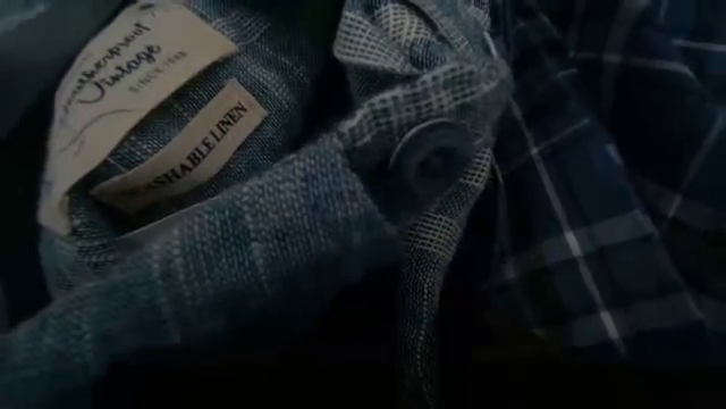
Input: What depth would a depth sensor at the camera report for the point at <458, 175> in m? Roughly is fine.
Output: About 0.08 m.
Input: Say the depth of the point at <56, 381>. [m] Roughly is fine.
Output: Somewhere near 0.07 m.
Input: Where along the depth axis is the point at <355, 36>, counting from the camera in m? Roughly is fine.
Output: 0.08 m from the camera.
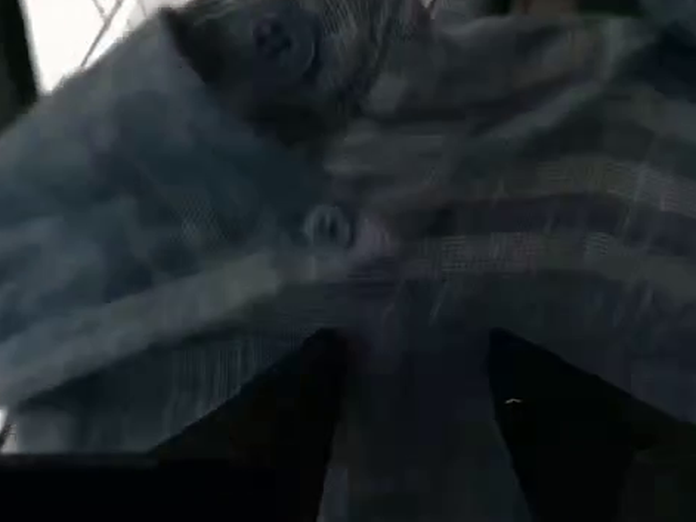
Input: What depth would a depth sensor at the camera report for the point at <263, 429> in m? Roughly is fine.
Output: About 0.06 m.
Input: Say the depth of the point at <501, 377>. [m] Roughly is fine.
Output: Somewhere near 0.09 m.
Input: Where along the depth axis is the point at <581, 327>, counting from the camera in m? Roughly is fine.
Output: 0.11 m from the camera.
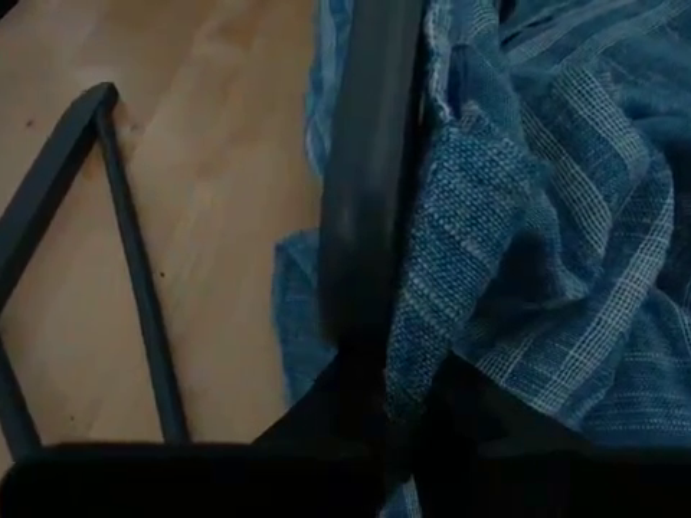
Input: What depth would a depth sensor at the camera report for the point at <23, 242> in m? Roughly is fine.
Output: About 0.24 m.
Input: Say the depth of the point at <241, 171>. [m] Roughly is fine.
Output: Somewhere near 0.27 m.
Input: Where along the depth axis is the point at <236, 177>, counting from the camera in m? Roughly is fine.
Output: 0.27 m from the camera.
